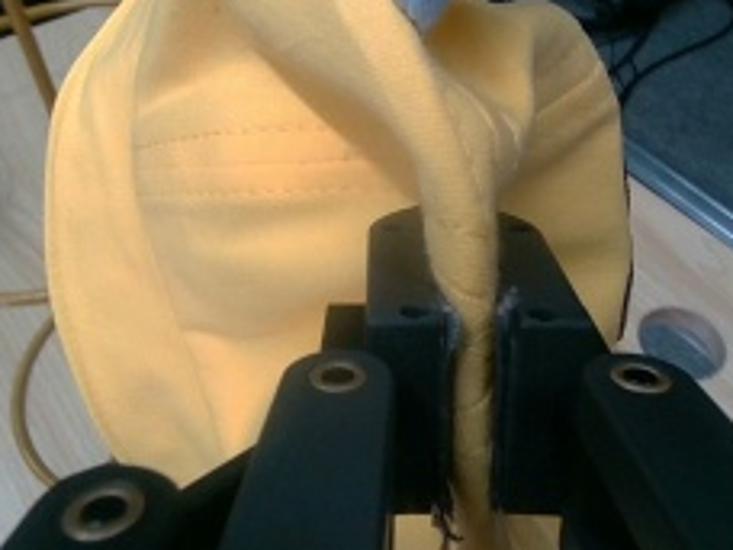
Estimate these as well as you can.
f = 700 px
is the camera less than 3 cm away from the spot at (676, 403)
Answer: No
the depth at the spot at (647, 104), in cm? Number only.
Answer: 147.9
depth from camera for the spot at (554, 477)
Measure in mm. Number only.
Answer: 82
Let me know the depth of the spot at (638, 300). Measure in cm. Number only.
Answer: 42.4
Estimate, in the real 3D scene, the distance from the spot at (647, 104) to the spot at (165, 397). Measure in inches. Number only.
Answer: 59.6
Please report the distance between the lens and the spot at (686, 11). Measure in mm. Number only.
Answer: 1694
